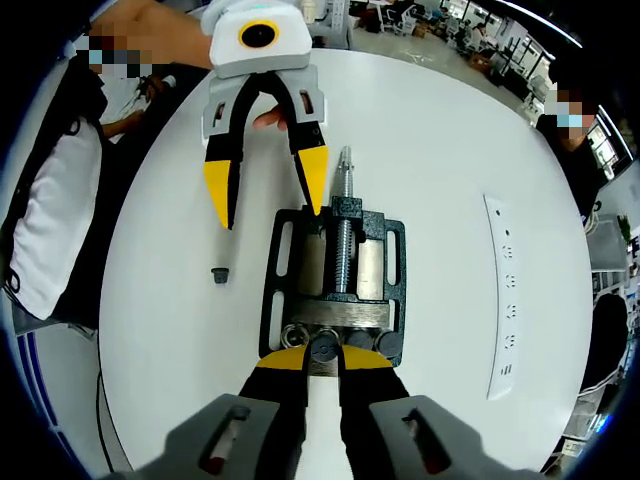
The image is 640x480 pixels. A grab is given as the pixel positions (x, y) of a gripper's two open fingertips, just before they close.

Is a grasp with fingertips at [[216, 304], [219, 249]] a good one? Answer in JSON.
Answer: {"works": true}

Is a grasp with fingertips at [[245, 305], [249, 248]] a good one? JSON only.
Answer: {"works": false, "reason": "misses"}

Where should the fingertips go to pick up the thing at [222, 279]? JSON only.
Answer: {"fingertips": [[222, 259], [224, 294]]}

